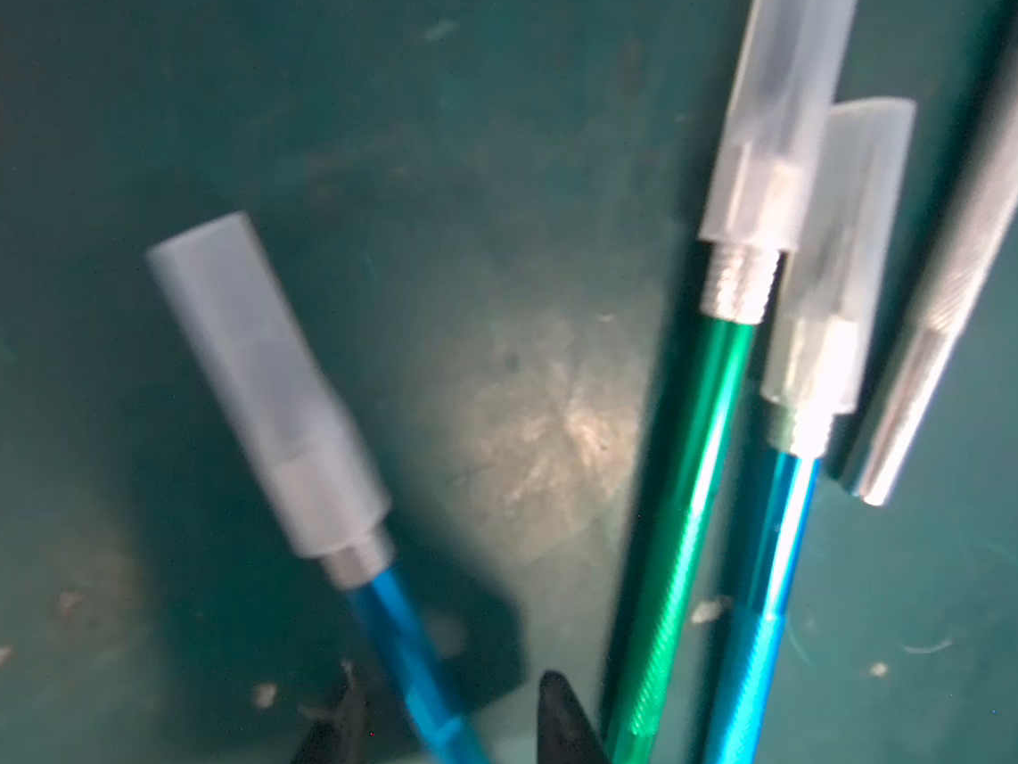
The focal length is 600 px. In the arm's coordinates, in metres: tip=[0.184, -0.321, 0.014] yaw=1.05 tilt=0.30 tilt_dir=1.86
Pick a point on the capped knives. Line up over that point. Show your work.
Capped knives: pixel (684, 509)
Where the gripper would land: (451, 675)
Error right in the image ≈ 0.035 m
Error up in the image ≈ 0.025 m
Image right, in the arm's axes = (cos(yaw), sin(yaw)) = (cos(1.05), sin(1.05)) = (0.498, 0.867)
Image up, in the arm's axes = (-sin(yaw), cos(yaw)) = (-0.867, 0.498)
Move = error right × image right + error up × image up = 0.035 × (0.498, 0.867) + 0.025 × (-0.867, 0.498) = (-0.004, 0.043) m
Target = tip + move = (0.184, -0.321) + (-0.004, 0.043) = (0.180, -0.278) m
Length of the move = √((-0.004)² + 0.043²) = 0.043 m
Lined up before moving (within 0.02 m)? 0.043 ≥ 0.02, so no
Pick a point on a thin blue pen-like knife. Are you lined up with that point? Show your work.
Thin blue pen-like knife: pixel (396, 634)
Where the gripper would land: (451, 675)
Error right in the image ≈ -0.009 m
Error up in the image ≈ 0.010 m
Image right, in the arm's axes = (cos(yaw), sin(yaw)) = (cos(1.05), sin(1.05)) = (0.498, 0.867)
Image up, in the arm's axes = (-sin(yaw), cos(yaw)) = (-0.867, 0.498)
Move = error right × image right + error up × image up = -0.009 × (0.498, 0.867) + 0.010 × (-0.867, 0.498) = (-0.013, -0.003) m
Target = tip + move = (0.184, -0.321) + (-0.013, -0.003) = (0.171, -0.324) m
Length of the move = √((-0.013)² + (-0.003)²) = 0.013 m
Lined up (within 0.02 m)? 0.013 < 0.02, so yes
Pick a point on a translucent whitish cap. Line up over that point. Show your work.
Translucent whitish cap: pixel (266, 388)
Where the gripper would land: (451, 675)
Error right in the image ≈ -0.026 m
Error up in the image ≈ 0.046 m
Image right, in the arm's axes = (cos(yaw), sin(yaw)) = (cos(1.05), sin(1.05)) = (0.498, 0.867)
Image up, in the arm's axes = (-sin(yaw), cos(yaw)) = (-0.867, 0.498)
Move = error right × image right + error up × image up = -0.026 × (0.498, 0.867) + 0.046 × (-0.867, 0.498) = (-0.053, 0.000) m
Target = tip + move = (0.184, -0.321) + (-0.053, 0.000) = (0.131, -0.321) m
Length of the move = √((-0.053)² + 0.000²) = 0.053 m
Lined up before moving (within 0.02 m)? 0.053 ≥ 0.02, so no
